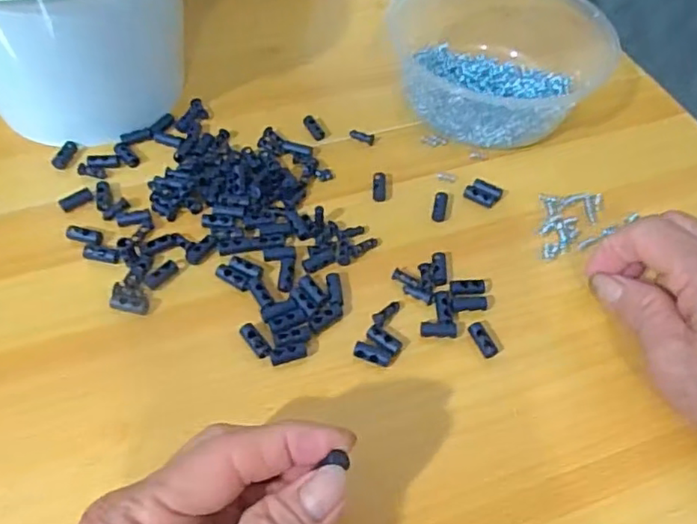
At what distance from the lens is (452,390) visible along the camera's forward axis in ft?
0.95

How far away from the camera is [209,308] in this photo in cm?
30.9

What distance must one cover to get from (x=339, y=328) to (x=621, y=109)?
270mm

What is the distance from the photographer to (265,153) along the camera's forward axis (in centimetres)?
37.2

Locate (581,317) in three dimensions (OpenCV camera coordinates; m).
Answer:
(0.124, 0.030, 0.318)

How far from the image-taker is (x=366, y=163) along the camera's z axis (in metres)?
0.38

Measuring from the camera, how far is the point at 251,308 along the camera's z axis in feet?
1.01

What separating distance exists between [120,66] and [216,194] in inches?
3.83

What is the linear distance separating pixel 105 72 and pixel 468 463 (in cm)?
29.7

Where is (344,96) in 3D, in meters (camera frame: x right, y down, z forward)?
(-0.003, -0.114, 0.415)

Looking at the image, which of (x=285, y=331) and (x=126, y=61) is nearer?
(x=285, y=331)

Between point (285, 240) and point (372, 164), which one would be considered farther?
point (372, 164)

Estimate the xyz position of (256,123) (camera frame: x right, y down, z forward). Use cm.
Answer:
(-6.0, -9.0, 39.0)

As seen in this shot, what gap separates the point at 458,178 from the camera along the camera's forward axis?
1.207 feet

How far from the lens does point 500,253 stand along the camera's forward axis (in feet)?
1.11

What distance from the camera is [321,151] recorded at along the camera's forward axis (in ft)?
1.25

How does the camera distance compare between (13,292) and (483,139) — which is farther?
(483,139)

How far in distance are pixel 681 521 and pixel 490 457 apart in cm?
8.3

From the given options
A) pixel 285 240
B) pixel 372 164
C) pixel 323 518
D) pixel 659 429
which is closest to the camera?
pixel 323 518

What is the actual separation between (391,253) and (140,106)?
185mm

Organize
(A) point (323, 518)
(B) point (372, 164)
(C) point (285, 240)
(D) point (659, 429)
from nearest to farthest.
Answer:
(A) point (323, 518) < (D) point (659, 429) < (C) point (285, 240) < (B) point (372, 164)

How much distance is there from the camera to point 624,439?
0.906 feet

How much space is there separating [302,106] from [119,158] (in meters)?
0.12
